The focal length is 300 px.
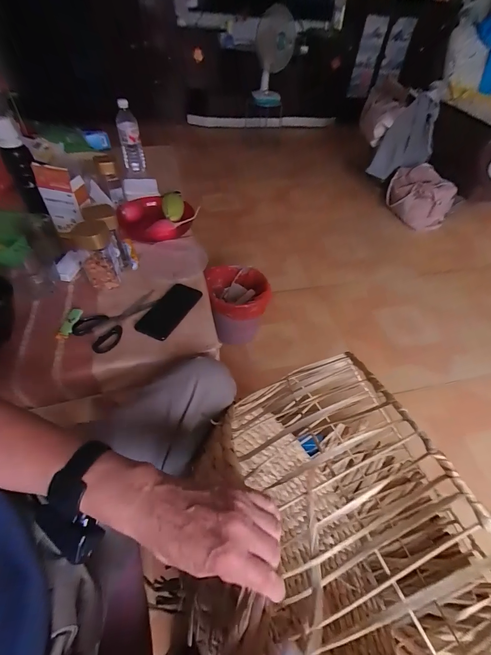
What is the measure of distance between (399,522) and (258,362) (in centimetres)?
67.4

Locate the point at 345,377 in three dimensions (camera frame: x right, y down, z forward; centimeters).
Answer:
(23.8, 12.1, 71.0)

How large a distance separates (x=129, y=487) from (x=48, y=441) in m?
0.110

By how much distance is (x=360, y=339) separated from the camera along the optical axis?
114.3 centimetres

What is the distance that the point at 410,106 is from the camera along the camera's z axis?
5.443 feet

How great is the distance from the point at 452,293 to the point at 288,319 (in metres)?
0.760

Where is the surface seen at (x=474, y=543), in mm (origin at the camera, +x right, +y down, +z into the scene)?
(443, 416, 572)

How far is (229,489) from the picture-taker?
297 millimetres

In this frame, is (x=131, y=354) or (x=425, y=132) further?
(x=425, y=132)

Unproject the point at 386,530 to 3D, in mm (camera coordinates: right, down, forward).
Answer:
(321, 460, 674)

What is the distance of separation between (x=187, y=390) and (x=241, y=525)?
243 millimetres

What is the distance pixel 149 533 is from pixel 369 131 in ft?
7.497

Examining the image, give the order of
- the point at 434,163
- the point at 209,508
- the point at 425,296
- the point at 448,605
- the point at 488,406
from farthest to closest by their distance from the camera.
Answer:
the point at 434,163
the point at 425,296
the point at 488,406
the point at 448,605
the point at 209,508

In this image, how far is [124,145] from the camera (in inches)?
41.78

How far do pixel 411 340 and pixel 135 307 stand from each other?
1.056 metres

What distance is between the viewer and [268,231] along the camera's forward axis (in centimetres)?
178.2

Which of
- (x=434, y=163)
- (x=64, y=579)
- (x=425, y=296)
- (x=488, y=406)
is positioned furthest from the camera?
(x=434, y=163)

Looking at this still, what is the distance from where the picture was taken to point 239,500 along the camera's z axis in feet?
0.955

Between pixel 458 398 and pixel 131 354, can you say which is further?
pixel 458 398

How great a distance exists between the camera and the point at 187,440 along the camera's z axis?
465 mm

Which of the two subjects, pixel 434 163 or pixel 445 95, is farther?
pixel 434 163

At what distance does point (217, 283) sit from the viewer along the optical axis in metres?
1.095

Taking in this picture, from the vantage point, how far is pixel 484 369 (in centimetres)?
111.7
